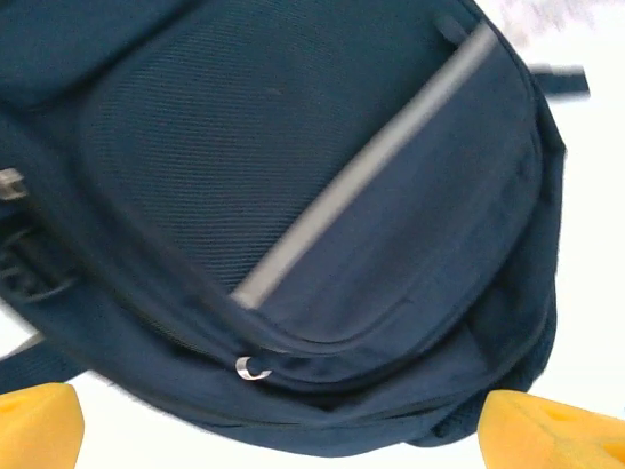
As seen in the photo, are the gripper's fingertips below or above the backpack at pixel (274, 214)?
below

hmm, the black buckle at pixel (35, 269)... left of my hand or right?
left

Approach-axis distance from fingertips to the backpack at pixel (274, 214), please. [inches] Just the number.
4.7

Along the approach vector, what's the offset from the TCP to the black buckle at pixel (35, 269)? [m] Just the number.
0.103

